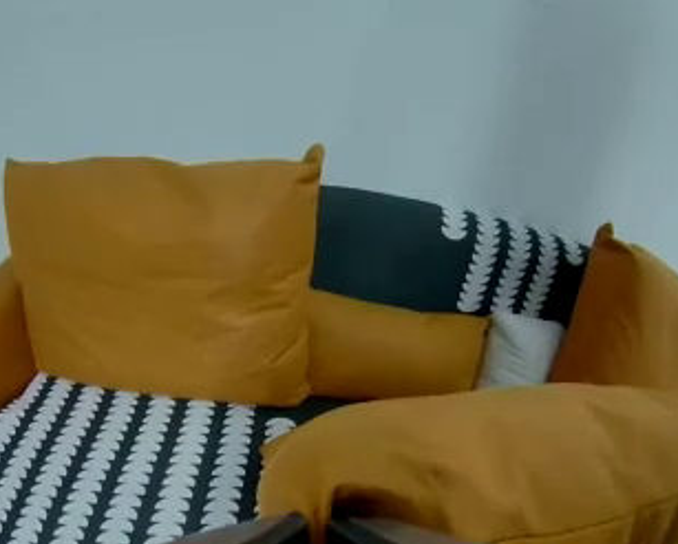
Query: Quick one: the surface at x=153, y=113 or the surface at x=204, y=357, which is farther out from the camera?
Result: the surface at x=153, y=113
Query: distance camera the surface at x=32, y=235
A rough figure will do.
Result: 39 centimeters
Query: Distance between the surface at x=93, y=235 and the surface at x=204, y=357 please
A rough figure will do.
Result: 23 centimeters
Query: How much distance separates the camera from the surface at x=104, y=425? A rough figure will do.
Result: 40 centimeters
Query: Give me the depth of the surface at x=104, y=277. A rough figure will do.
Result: 40 centimeters
